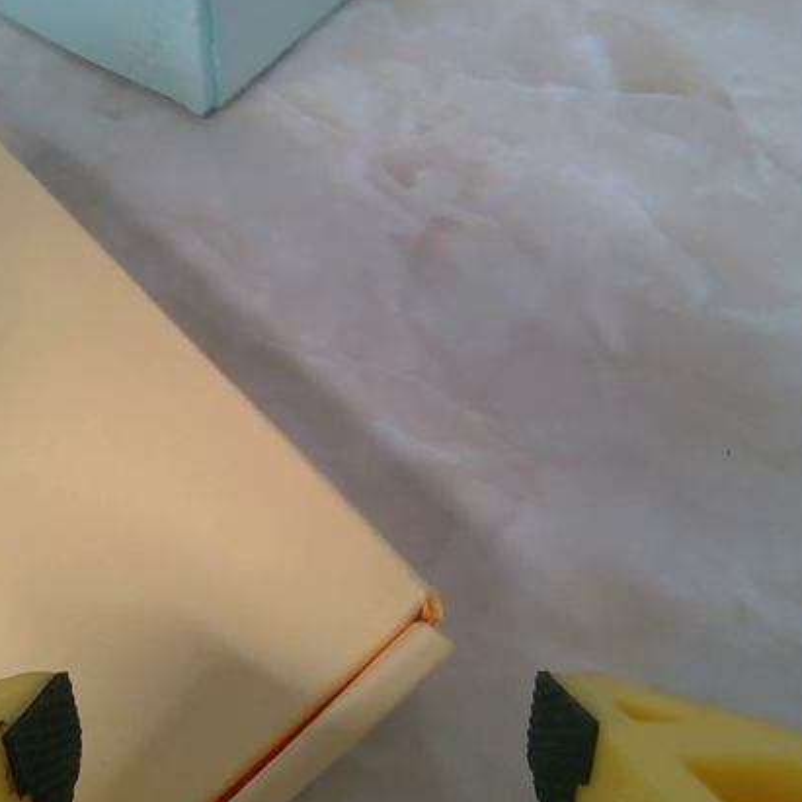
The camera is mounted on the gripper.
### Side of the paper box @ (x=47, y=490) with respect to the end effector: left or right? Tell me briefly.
Hmm, left.

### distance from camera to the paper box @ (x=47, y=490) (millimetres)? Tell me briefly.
Somewhere near 130 mm.

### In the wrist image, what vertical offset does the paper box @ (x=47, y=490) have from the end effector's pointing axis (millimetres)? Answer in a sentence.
I'd say 5 mm up.

